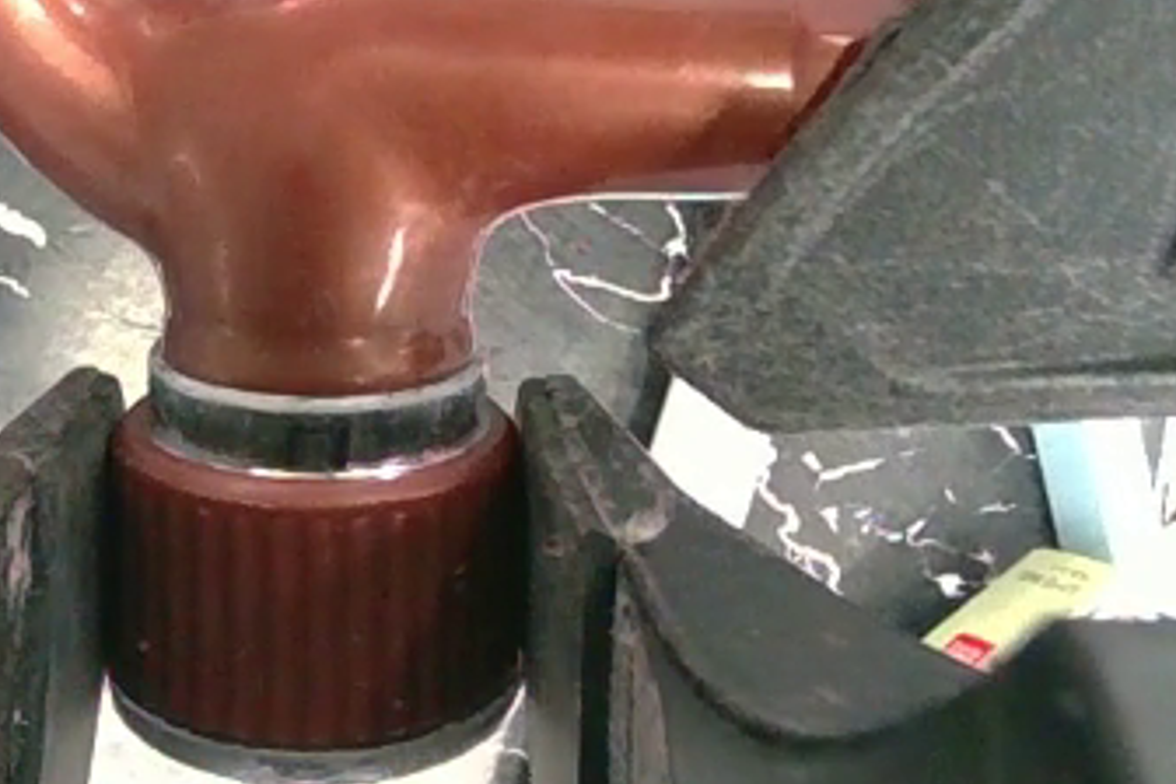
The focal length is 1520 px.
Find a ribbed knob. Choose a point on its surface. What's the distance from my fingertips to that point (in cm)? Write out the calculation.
Where the fingertips would meet: at (318, 402), depth ~ 14.9 cm
Ribbed knob: at (306, 589), depth ~ 11.9 cm
Ahead = object depth - fingertip depth = 11.9 - 14.9 = -3.0 cm
Right of the fingertips ~ 0.1 cm
Down from the fingertips ~ 1.1 cm
Distance = sqrt(ahead**2 + right**2 + down**2) = sqrt((-3.0)**2 + 0.1**2 + 1.1**2) = 3.2 cm
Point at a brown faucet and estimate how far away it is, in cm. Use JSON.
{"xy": [316, 110], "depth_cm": 11.7}
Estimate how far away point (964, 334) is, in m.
0.107
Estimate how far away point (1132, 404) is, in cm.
10.6
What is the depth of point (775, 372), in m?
0.112
